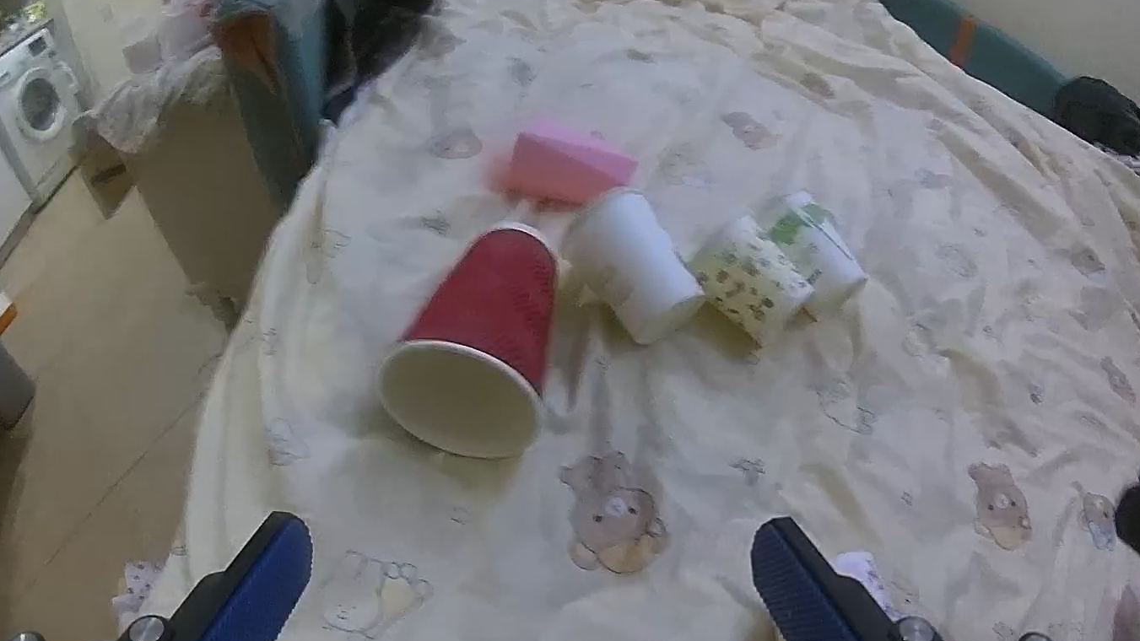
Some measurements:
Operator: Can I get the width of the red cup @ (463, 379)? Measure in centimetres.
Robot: approximately 7.3 cm
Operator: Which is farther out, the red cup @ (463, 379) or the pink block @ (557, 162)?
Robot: the pink block
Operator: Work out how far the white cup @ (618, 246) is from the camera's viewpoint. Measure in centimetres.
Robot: approximately 30.5 cm
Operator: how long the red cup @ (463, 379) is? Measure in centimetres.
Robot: approximately 12.5 cm
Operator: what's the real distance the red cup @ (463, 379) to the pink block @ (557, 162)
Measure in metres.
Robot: approximately 0.226 m
